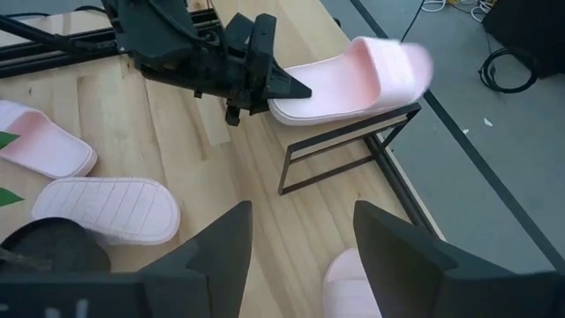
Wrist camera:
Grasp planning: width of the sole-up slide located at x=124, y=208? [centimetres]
I'd estimate 10.1cm.
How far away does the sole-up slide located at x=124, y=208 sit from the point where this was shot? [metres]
It's about 0.421m away.
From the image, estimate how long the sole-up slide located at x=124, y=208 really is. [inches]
About 8.9in.
